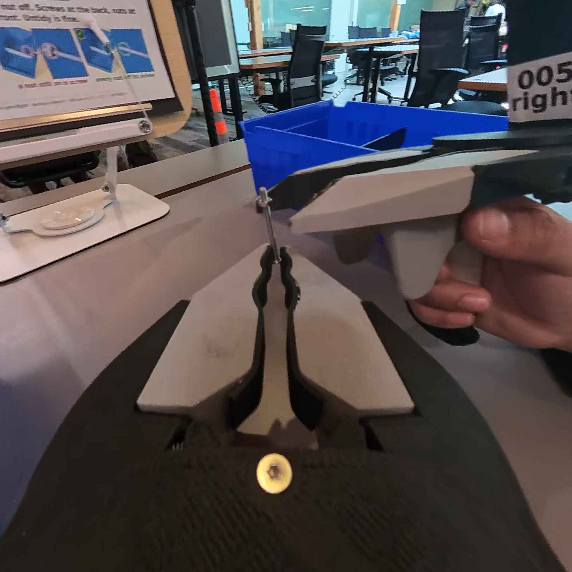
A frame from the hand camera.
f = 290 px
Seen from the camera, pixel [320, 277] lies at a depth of 4.2 in.
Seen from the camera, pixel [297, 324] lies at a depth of 3.4 in.
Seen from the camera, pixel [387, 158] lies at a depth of 5.7 in.
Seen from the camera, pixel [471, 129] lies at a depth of 14.7 in.
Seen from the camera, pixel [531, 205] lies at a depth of 5.1 in.
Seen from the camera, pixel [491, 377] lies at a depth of 8.2 in.
